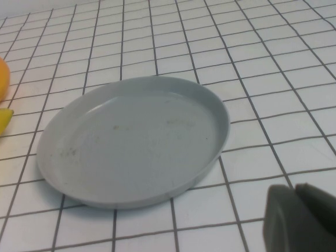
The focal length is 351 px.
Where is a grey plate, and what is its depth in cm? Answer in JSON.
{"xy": [132, 142], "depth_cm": 35.8}
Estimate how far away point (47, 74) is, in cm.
50.7
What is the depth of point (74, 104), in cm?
39.8
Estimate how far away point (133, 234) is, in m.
0.277
